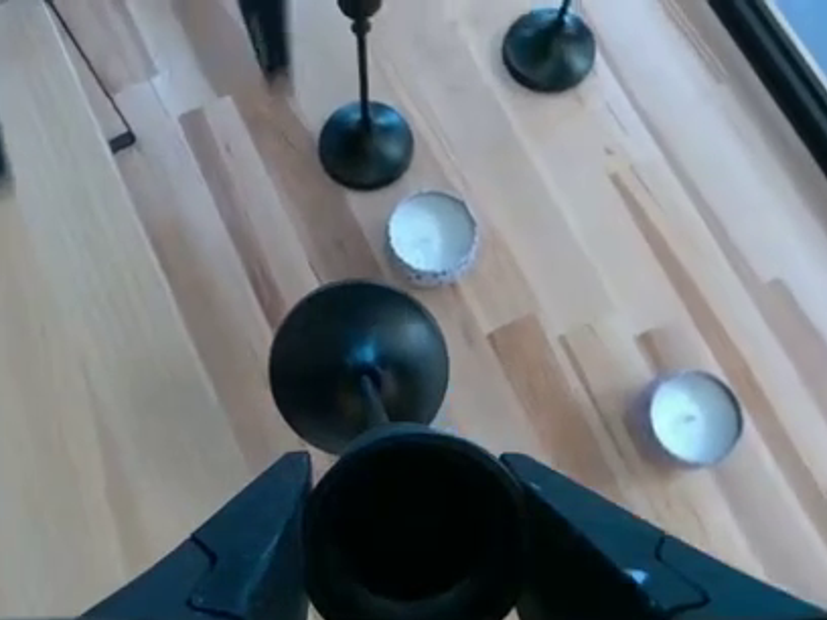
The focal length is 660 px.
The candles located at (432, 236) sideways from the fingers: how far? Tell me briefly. Around 4.2 centimetres right.
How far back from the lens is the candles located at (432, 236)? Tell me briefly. 44.2 centimetres from the camera.
